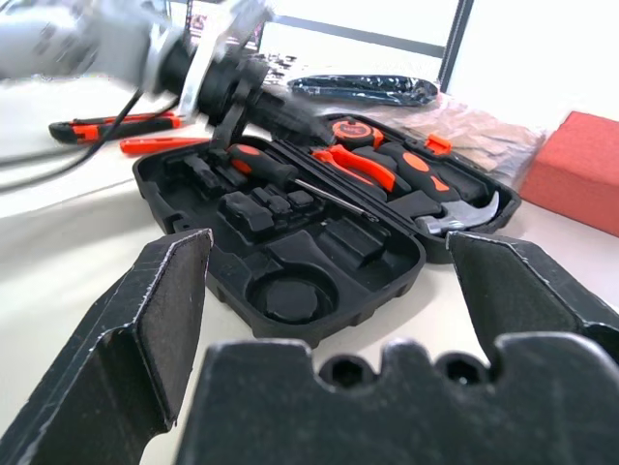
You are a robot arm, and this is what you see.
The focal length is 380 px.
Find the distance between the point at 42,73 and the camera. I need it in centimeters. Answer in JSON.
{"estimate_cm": 25.5}
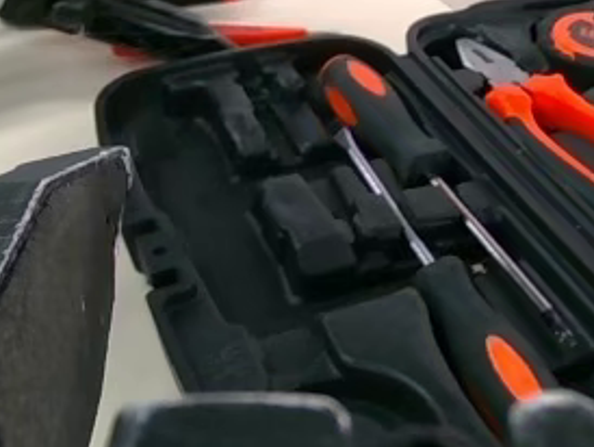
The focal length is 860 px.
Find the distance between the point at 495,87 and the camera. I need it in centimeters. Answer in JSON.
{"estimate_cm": 37.7}
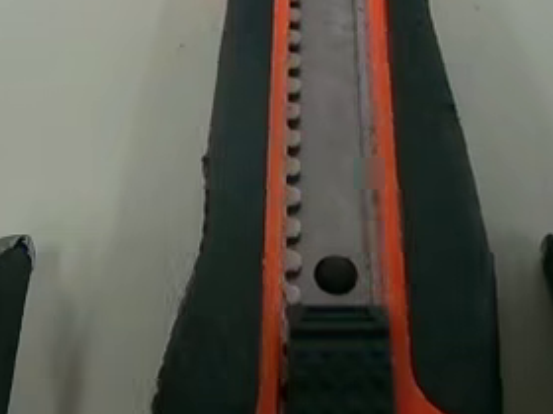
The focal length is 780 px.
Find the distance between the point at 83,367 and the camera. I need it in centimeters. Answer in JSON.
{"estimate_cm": 9.8}
